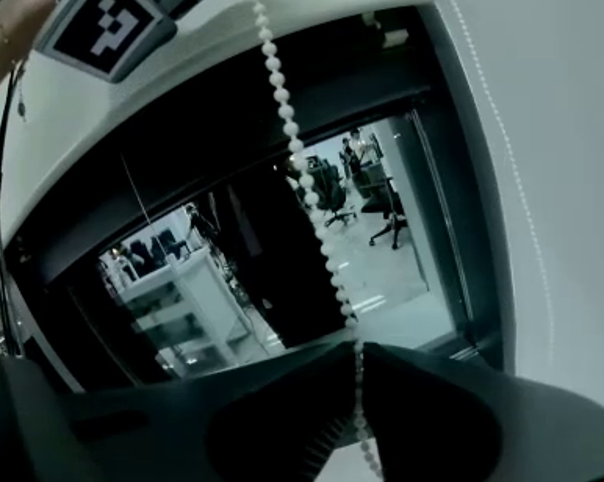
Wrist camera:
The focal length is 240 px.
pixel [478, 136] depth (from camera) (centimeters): 22
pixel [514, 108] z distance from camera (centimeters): 17
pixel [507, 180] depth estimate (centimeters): 22
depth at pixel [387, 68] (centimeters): 25
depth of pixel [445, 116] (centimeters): 26
